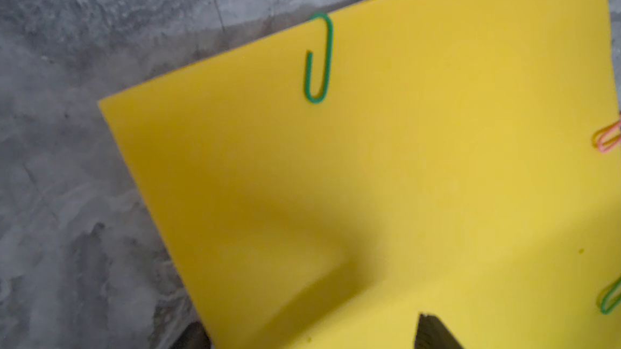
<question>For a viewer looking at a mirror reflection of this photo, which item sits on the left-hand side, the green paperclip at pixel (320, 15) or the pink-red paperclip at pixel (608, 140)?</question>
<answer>the pink-red paperclip</answer>
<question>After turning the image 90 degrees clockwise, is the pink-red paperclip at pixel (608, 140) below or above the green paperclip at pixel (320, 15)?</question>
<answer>below</answer>
